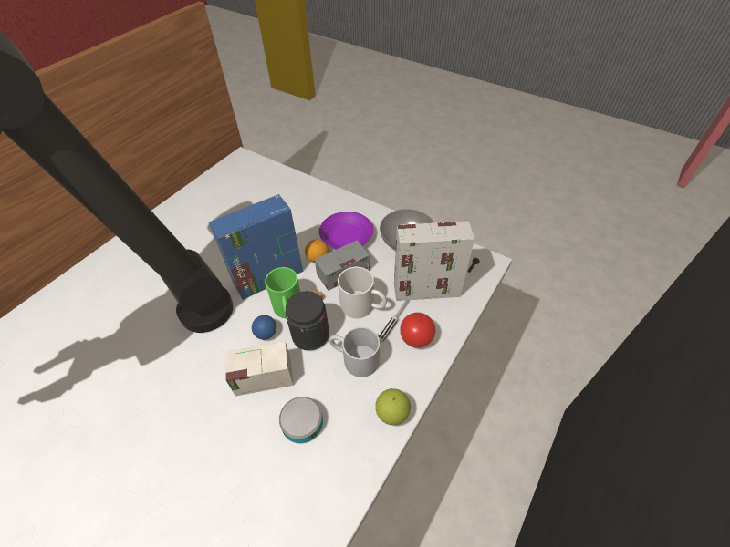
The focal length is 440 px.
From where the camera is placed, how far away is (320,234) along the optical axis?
1.19 meters

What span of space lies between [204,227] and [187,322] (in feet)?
1.17

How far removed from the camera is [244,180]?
4.562 ft

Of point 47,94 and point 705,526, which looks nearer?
point 705,526

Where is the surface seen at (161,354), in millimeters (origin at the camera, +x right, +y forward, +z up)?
(-464, 994, -185)

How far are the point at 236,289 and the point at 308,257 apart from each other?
19.9 centimetres

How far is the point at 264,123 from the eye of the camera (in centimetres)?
270.4

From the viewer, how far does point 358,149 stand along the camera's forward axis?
2.51m

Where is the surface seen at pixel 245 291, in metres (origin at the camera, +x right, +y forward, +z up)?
(-0.294, 1.073, -0.044)

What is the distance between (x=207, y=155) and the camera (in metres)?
1.40

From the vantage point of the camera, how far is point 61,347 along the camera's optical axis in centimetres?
101.0

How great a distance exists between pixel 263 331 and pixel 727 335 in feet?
2.67

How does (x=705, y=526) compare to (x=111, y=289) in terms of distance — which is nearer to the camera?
(x=705, y=526)

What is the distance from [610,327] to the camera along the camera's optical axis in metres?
1.72

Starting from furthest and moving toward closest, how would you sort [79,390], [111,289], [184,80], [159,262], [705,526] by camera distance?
[184,80] > [111,289] > [79,390] > [159,262] > [705,526]

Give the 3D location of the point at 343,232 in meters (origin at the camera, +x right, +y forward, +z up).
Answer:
(-0.060, 1.227, 0.114)

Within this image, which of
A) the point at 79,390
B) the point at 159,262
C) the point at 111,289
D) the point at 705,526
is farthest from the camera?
the point at 111,289

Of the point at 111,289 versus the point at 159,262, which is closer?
the point at 159,262

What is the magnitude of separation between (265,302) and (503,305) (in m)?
1.08

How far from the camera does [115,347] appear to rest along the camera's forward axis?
3.305 feet

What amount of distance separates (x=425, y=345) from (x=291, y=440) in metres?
0.34

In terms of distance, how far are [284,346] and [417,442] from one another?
0.76 meters

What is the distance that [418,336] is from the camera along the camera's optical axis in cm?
94.1
